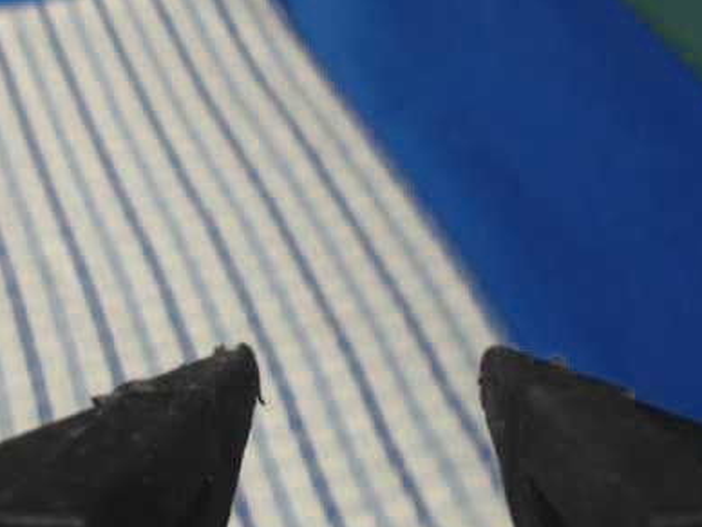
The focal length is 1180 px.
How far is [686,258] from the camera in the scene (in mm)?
468

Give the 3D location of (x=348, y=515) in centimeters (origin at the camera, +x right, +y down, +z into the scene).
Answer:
(-0.1, 8.2, 38.1)

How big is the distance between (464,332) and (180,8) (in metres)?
0.256

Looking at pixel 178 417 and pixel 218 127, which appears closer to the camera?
pixel 178 417

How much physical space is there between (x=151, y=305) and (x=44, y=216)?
0.072 m

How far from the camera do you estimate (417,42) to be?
1.895ft

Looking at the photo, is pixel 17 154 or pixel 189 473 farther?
pixel 17 154

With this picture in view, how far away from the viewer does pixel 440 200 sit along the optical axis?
494 millimetres

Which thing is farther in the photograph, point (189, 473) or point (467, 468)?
point (467, 468)

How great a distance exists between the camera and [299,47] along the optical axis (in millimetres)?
574

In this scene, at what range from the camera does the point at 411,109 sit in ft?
1.768

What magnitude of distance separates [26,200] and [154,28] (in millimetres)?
134

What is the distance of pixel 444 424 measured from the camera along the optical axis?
408mm

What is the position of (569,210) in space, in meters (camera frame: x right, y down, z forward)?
(0.090, -0.022, 0.488)

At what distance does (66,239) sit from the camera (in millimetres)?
478

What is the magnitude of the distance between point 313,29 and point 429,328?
0.206 meters

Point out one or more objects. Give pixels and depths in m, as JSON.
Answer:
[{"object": "towel", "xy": [66, 225], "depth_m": 0.484}]

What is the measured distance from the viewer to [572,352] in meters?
0.432
